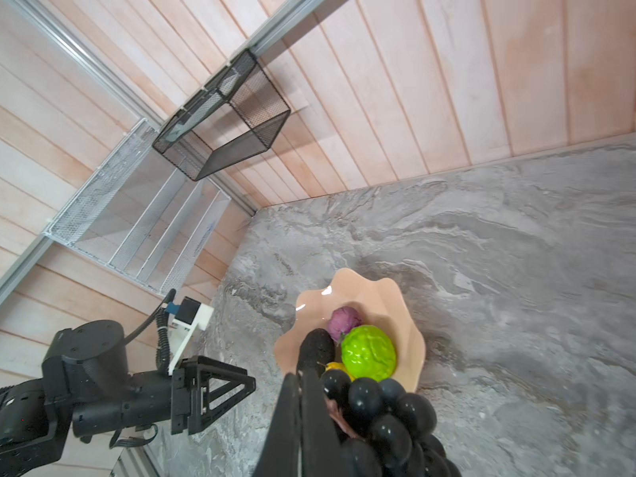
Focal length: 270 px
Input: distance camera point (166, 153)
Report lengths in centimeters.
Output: 65.1
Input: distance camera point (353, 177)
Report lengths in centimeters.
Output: 68.9
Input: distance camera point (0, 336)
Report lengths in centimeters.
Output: 52.3
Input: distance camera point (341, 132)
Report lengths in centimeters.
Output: 59.4
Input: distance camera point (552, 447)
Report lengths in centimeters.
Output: 28.9
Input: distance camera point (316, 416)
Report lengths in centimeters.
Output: 7.2
